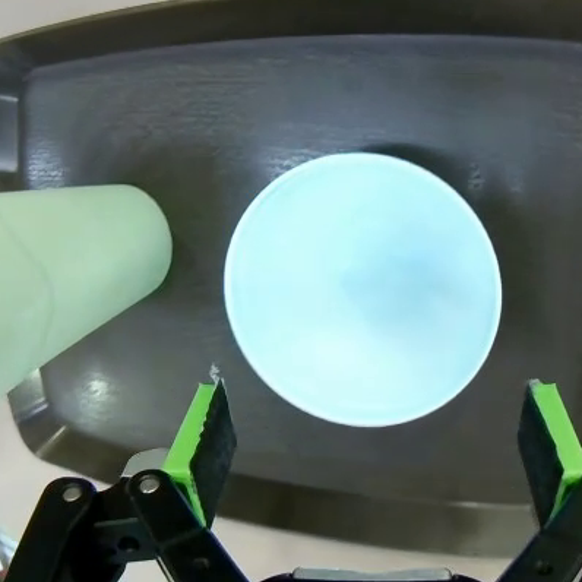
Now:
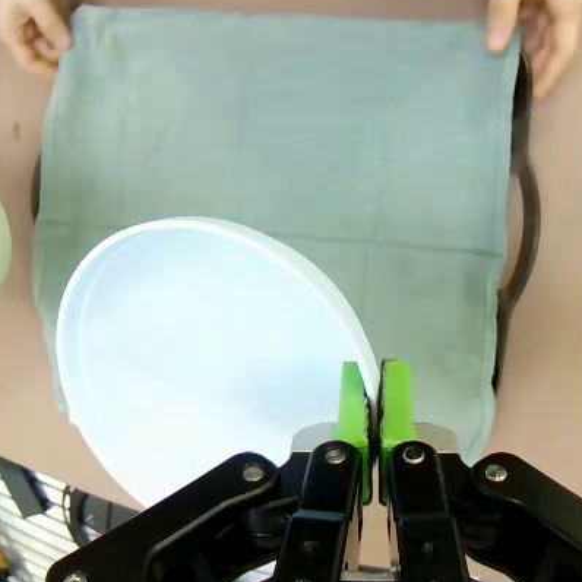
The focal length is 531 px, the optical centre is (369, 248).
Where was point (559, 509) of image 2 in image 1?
on the gripper
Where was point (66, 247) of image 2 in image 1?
hidden
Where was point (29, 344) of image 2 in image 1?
[10, 433]
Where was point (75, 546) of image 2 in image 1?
out of view
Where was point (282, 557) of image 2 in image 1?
on the gripper
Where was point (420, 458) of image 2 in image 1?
on the gripper
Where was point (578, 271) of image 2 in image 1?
out of view
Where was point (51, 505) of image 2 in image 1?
hidden
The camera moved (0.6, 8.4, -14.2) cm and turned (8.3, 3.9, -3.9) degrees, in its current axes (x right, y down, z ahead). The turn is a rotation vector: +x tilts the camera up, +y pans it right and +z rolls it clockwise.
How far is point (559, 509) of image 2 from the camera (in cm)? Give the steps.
Match in image 1: it moves with the camera, so can't triangulate
Depth by eye ≈ 8.8 cm
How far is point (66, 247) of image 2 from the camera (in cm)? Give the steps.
Match in image 1: hidden, so can't triangulate
Depth by eye ≈ 42.9 cm
